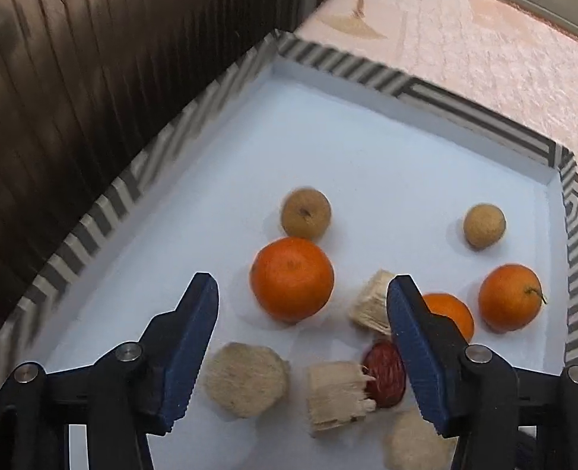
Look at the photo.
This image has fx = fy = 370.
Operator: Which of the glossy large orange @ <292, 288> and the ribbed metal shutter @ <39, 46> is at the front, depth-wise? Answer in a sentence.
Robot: The nearer to the camera, of the glossy large orange @ <292, 288> and the ribbed metal shutter @ <39, 46>, is the glossy large orange.
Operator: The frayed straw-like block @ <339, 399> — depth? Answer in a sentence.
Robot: The photo places the frayed straw-like block @ <339, 399> at a depth of 4.6 in.
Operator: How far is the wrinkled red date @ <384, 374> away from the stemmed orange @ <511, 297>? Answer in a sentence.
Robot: The segment joining the wrinkled red date @ <384, 374> and the stemmed orange @ <511, 297> has a length of 2.6 in.
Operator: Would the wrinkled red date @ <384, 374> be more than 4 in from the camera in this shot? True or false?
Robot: True.
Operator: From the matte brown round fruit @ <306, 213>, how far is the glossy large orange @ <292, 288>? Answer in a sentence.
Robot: As the crow flies, the matte brown round fruit @ <306, 213> to the glossy large orange @ <292, 288> is 1.5 in.
